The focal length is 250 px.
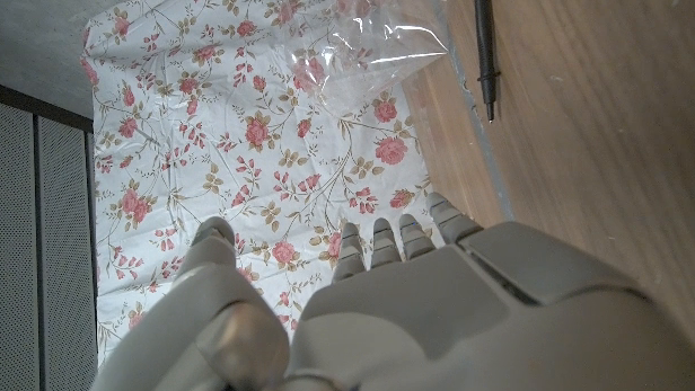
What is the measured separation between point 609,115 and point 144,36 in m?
1.045

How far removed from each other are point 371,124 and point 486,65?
0.379 meters

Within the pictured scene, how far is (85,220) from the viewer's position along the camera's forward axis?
1.168 m

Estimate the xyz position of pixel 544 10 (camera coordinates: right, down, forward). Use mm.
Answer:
(104, -90, 137)

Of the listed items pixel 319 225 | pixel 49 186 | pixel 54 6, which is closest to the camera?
pixel 319 225

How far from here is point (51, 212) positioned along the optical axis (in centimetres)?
107.2

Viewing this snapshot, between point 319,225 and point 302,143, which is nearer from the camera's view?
point 319,225

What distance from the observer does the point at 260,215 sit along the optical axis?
574mm

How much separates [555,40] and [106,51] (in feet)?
3.615

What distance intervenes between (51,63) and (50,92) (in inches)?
8.46

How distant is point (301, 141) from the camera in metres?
0.595

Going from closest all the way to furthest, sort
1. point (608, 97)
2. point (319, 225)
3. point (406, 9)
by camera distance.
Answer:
point (608, 97) → point (406, 9) → point (319, 225)

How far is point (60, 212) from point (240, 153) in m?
1.156

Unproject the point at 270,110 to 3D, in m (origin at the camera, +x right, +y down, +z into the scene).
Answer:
(-0.191, -0.191, 0.615)

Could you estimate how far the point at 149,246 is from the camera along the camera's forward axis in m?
0.608

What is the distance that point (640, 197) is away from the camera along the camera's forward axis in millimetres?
113

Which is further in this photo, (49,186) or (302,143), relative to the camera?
(49,186)

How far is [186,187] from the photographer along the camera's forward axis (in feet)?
2.011

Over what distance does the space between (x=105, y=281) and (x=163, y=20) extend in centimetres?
69.1

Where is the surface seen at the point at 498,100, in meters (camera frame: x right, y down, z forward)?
(0.117, -0.068, 0.200)

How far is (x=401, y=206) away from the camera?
506 millimetres

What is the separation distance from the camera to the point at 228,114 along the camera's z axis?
622 millimetres
